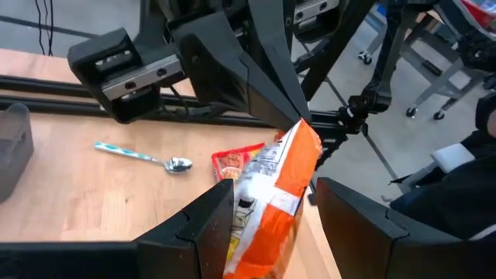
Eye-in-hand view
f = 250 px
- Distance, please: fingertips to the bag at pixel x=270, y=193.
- 0.3 centimeters
